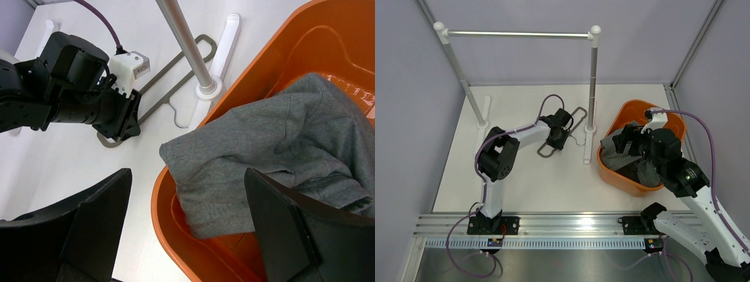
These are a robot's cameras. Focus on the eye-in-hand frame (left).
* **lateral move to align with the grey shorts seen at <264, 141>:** 3.2 inches right.
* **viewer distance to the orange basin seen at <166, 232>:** 10.2 inches.
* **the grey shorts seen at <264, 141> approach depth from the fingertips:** 3.1 inches.
